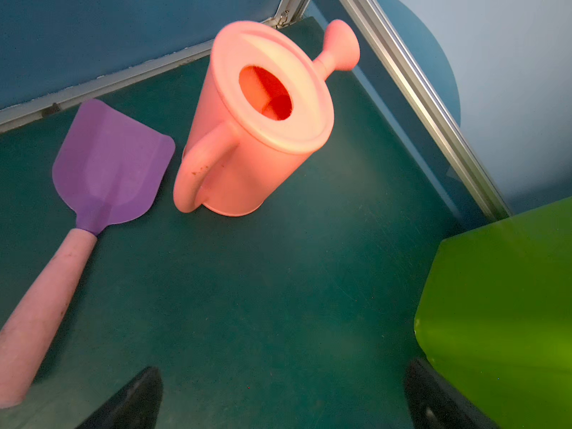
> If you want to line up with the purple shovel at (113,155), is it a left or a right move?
left
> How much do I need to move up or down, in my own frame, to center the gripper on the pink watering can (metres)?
up: 0.080
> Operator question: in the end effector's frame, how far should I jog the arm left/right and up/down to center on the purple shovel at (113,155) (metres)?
left: 0.135 / up: 0.052
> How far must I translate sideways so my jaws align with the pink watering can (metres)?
left: 0.008
